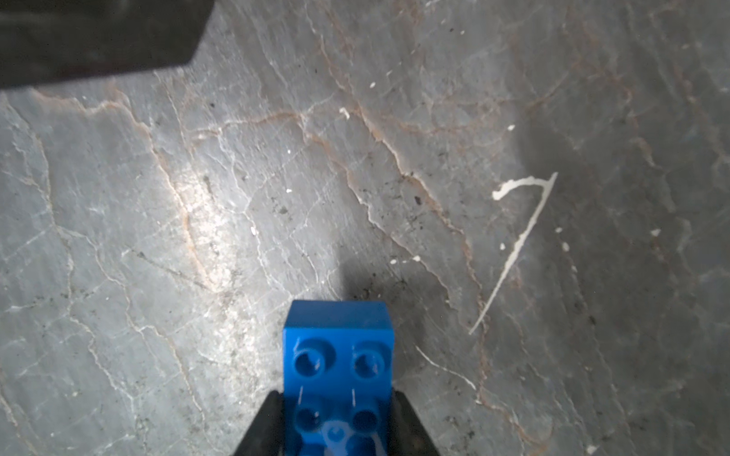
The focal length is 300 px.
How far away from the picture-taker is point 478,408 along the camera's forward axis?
14.0 centimetres

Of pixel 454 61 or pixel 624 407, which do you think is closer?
pixel 454 61

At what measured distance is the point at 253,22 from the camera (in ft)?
0.376

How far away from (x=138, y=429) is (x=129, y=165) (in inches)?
4.64

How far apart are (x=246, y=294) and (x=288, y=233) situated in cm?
3.2

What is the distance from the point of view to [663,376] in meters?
0.140

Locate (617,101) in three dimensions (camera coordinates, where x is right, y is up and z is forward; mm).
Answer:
(95, 45, 123)

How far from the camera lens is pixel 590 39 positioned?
120mm

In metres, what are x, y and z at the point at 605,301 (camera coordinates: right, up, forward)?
(0.100, -0.029, 0.134)

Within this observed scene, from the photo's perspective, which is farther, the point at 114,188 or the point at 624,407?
the point at 624,407

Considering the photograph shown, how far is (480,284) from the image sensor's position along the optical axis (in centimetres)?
13.2

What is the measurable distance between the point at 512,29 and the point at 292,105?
0.285ft

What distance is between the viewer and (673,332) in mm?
137

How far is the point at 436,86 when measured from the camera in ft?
0.394

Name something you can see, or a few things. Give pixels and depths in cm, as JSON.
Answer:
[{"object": "dark blue brick", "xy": [338, 335], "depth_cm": 8.6}, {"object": "grey floor", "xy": [112, 241], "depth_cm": 12.4}]

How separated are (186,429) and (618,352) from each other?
198mm

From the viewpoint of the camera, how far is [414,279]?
0.428 ft
